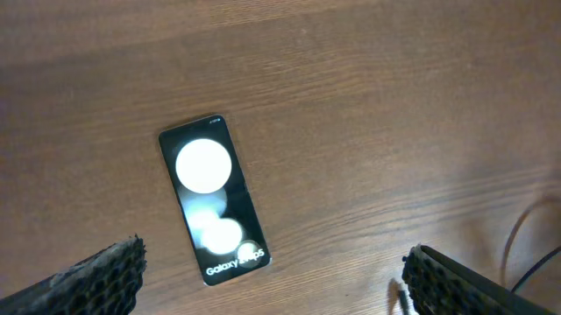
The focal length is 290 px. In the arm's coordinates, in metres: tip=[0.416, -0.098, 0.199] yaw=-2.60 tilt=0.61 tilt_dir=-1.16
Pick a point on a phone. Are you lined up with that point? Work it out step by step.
Phone: at (230, 249)
Going straight down, the gripper lands at: (261, 218)
Error right in the picture ≈ -0.030 m
Error up in the picture ≈ -0.030 m
Picture right, in the arm's axes = (cos(yaw), sin(yaw)) = (cos(-2.60), sin(-2.60)) = (-0.857, -0.516)
Picture up, in the arm's axes = (-sin(yaw), cos(yaw)) = (0.516, -0.857)
Move = error right * picture right + error up * picture up = -0.030 * (-0.857, -0.516) + (-0.030) * (0.516, -0.857) = (0.010, 0.041) m
Target = tip + move = (0.416, -0.098) + (0.010, 0.041) = (0.426, -0.057) m
Length of the move = sqrt(0.010^2 + 0.041^2) = 0.042 m
Lined up (within 0.02 m)? 0.042 >= 0.02, so no
